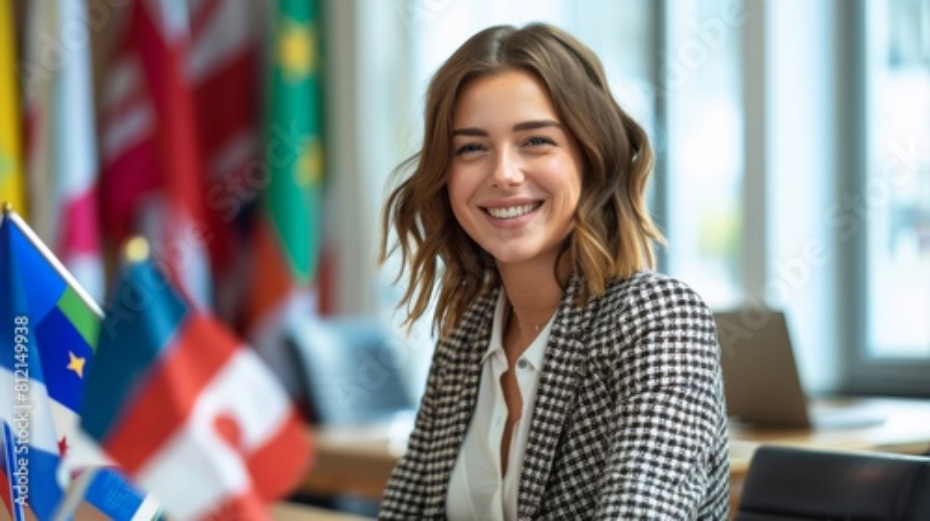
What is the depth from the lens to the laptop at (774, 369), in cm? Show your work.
Edge pixels: (728, 414), (877, 415)
Actual size parallel to the image plane ≈ 34.1 cm
Apparent size = √((877 − 728)² + (415 − 414)²) = 149 px
Focal length ≈ 2330 px
Depth = focal length × actual size ÷ apparent size = 2330 × 34.1 ÷ 149 = 533.2 cm
